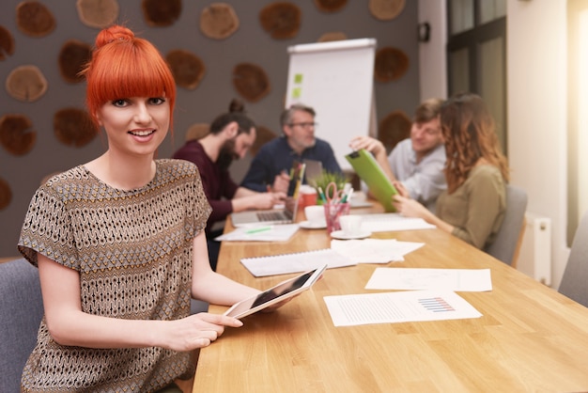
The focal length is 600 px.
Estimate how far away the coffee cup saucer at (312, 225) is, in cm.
232.2
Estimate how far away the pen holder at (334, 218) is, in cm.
219.5
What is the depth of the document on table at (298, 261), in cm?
171.3
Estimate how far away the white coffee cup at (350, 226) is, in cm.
206.1
